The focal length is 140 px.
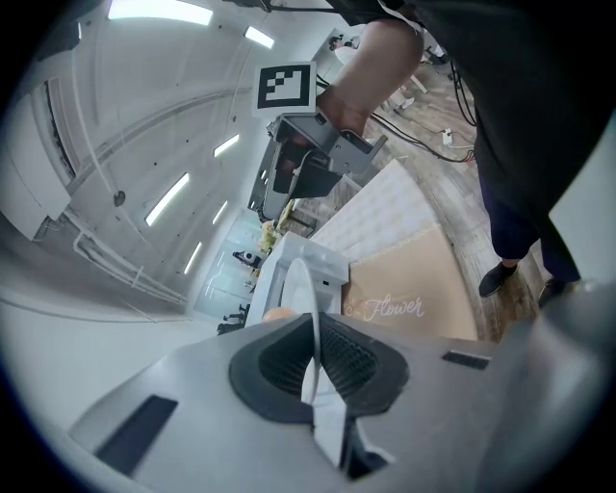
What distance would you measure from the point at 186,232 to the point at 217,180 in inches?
86.10

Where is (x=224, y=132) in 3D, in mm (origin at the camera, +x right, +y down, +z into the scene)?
(-2505, -3318, 3261)

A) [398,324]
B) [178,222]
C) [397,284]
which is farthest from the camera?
[178,222]

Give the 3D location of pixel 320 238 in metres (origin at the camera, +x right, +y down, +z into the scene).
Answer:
(0.057, -0.039, 0.828)

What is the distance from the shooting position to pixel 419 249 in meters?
0.294

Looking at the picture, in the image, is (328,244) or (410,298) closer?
(410,298)

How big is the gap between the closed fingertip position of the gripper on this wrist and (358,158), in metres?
0.171

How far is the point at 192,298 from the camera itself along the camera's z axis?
13.792 feet

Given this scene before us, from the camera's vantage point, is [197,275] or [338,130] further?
[197,275]

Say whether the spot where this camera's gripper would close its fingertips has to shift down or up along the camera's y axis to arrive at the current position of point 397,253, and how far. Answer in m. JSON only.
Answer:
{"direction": "up", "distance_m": 0.031}

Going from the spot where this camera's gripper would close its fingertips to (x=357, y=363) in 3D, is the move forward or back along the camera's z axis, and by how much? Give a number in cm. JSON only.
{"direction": "back", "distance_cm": 4.5}

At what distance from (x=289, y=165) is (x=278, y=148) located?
2.3 centimetres

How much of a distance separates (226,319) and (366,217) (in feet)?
19.289

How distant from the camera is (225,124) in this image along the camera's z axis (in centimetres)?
306.0

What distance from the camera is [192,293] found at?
13.895 ft

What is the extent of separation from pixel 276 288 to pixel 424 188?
518mm

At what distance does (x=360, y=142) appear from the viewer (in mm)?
147

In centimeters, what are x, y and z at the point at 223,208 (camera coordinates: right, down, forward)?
(-335.4, -142.9, 507.9)

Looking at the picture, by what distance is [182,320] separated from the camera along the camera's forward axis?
263.6cm

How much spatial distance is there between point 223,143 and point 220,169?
72.02 inches

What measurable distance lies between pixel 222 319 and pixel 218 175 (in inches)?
205.01

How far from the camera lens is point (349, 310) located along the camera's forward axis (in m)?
0.416

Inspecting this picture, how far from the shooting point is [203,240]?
15.136 ft

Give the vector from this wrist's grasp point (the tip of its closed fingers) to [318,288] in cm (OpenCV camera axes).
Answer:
(1.6, 7.6, 31.2)

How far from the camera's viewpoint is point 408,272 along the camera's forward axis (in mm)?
298

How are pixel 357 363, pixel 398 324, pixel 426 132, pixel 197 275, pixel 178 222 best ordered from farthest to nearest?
pixel 197 275 > pixel 178 222 > pixel 426 132 > pixel 398 324 > pixel 357 363

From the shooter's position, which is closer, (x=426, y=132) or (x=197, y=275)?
(x=426, y=132)
